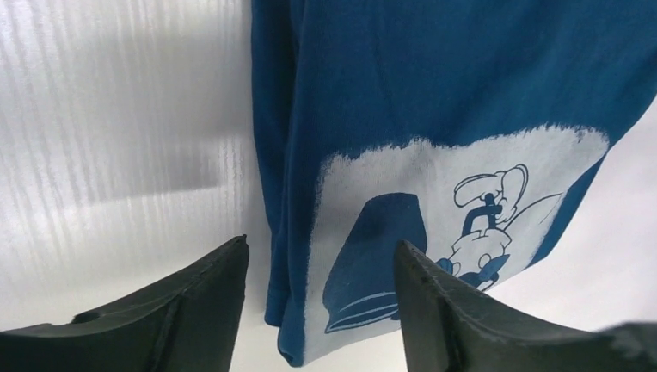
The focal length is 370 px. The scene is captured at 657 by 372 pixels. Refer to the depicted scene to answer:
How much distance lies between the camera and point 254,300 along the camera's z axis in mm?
206

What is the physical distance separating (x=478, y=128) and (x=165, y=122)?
0.430 ft

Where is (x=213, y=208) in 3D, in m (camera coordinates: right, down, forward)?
(-0.052, 0.010, 0.171)

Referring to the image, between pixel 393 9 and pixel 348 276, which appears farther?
pixel 348 276

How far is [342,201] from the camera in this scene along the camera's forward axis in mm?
148

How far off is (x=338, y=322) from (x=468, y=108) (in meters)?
0.116

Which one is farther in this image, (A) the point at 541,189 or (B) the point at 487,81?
(A) the point at 541,189

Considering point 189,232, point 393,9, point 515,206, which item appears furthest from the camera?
point 515,206

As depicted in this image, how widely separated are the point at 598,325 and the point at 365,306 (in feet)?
1.537

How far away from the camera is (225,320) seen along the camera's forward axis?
4.67 inches

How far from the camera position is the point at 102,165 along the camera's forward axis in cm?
14.4

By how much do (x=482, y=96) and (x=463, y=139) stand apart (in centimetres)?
2.0

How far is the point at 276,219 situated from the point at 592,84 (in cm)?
16.8

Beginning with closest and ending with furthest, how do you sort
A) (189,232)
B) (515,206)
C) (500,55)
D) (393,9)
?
(393,9)
(500,55)
(189,232)
(515,206)

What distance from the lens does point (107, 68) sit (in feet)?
0.425

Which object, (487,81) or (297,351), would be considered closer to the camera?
(487,81)

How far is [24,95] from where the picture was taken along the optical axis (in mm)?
124

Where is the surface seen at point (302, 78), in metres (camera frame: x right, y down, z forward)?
(-0.009, -0.035, 0.123)

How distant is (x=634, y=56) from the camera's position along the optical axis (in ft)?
0.571

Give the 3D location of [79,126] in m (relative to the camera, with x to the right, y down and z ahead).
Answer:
(-0.089, -0.021, 0.135)

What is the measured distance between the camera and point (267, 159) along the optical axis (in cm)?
16.1

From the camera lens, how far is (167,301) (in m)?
0.084
